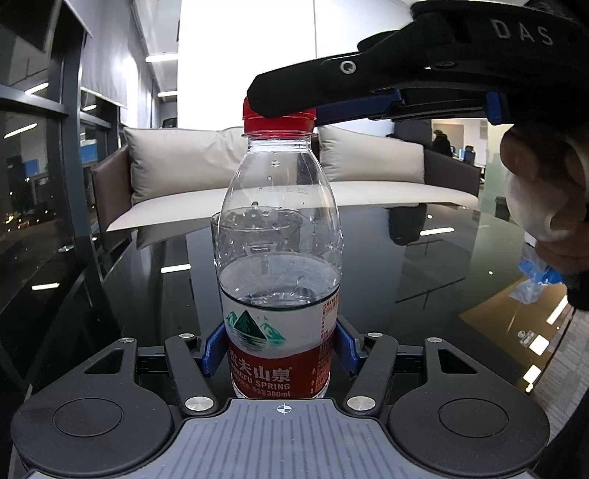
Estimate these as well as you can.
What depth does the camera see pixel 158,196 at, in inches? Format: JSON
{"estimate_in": 47.1}
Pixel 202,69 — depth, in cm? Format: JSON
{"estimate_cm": 119.5}
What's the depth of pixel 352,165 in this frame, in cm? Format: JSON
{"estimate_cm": 142.7}
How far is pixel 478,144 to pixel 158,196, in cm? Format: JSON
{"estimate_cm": 389.8}
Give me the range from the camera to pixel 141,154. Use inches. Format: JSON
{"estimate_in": 43.6}
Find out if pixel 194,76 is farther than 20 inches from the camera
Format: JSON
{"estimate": true}
